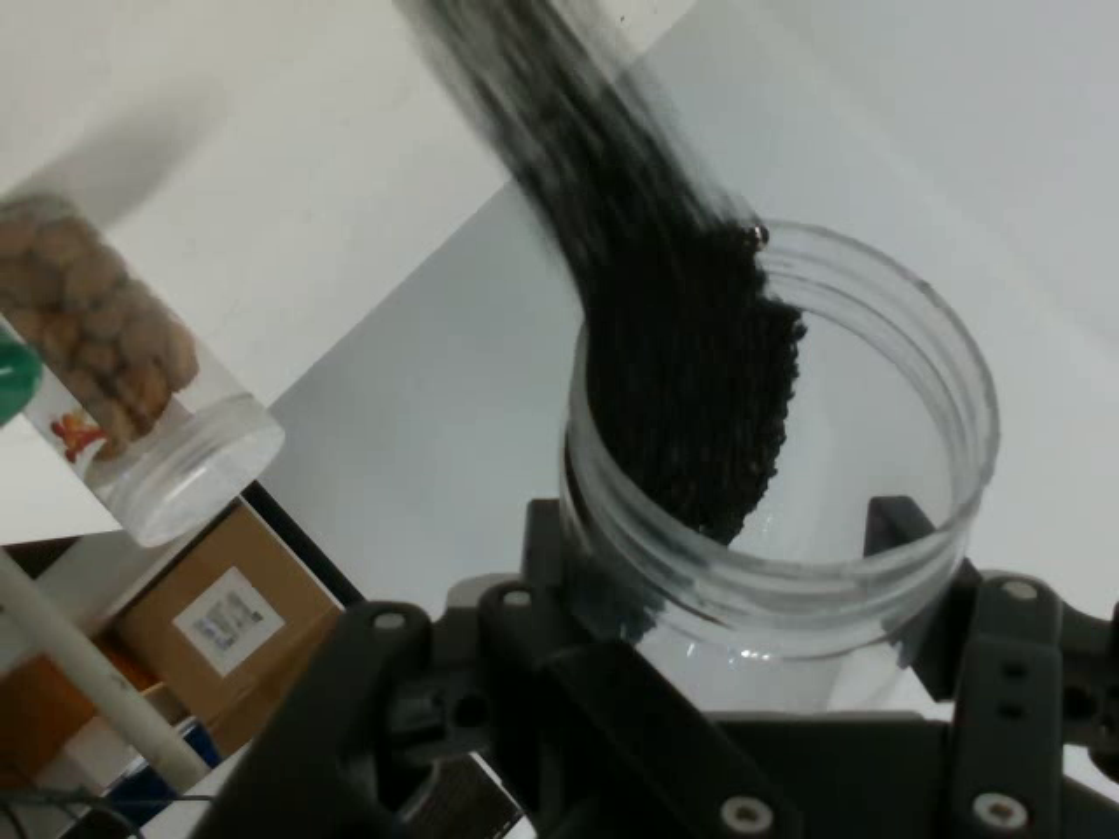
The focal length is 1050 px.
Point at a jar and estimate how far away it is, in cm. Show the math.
Position in the image: (149, 420)
Opposite edges: (37, 427), (165, 306)
Apparent span = √((165 − 37)² + (427 − 306)²) = 176 px
Real span ≈ 6.1 cm
Depth = focal length × real span ÷ apparent span = 1050 × 6.1 ÷ 176 = 36.4 cm
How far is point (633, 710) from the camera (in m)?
0.11
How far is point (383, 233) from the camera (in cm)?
68.0
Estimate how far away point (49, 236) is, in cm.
38.0
